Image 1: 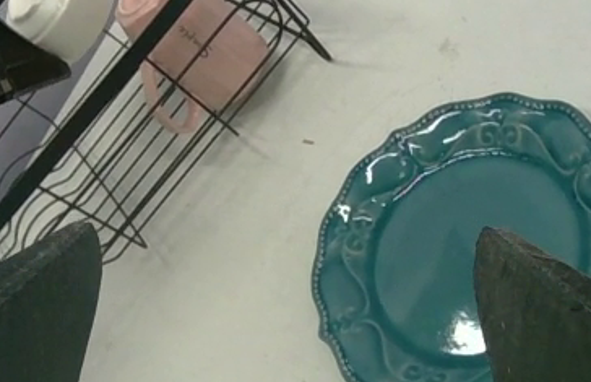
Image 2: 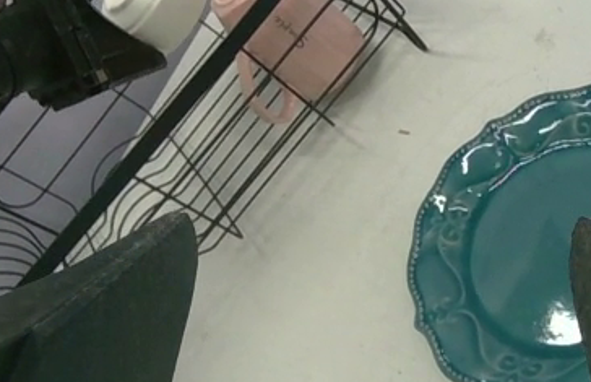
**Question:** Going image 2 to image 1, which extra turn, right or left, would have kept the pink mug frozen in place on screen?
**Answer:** left

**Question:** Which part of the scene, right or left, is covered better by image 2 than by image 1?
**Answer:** left

